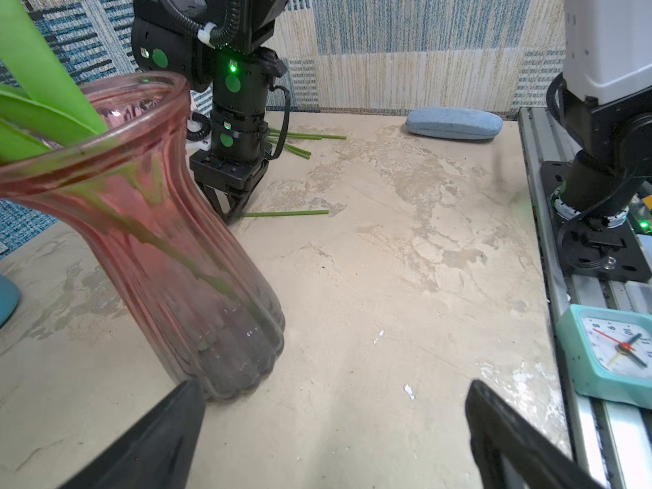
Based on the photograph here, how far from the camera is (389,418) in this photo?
8.72 inches

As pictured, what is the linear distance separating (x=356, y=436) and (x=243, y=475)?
3.39 inches

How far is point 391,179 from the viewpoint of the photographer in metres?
0.44

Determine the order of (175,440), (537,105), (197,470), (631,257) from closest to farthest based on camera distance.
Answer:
(175,440)
(197,470)
(631,257)
(537,105)

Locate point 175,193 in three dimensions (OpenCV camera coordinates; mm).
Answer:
(-78, -25, 147)

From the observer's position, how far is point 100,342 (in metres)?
0.31

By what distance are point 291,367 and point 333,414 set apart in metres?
0.05

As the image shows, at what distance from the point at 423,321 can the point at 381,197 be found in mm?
196

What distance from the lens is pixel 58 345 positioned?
1.022 feet

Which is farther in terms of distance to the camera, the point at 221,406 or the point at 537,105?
the point at 537,105

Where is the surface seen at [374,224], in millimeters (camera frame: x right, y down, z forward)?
(64, -26, 374)

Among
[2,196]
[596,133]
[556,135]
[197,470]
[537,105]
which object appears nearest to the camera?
[2,196]

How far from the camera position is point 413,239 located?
13.62 inches

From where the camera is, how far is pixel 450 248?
0.33m

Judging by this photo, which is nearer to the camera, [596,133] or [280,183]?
[596,133]

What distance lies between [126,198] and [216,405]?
192mm

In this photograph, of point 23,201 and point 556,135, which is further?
point 556,135

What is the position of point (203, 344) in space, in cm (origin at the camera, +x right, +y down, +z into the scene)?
(-8.3, 6.3, 19.2)

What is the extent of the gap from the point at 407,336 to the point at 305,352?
3.81 inches

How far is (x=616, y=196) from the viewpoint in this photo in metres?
0.28

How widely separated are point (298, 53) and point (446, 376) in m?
0.70

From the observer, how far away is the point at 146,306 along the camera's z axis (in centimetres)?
17.0

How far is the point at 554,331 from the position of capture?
249 mm
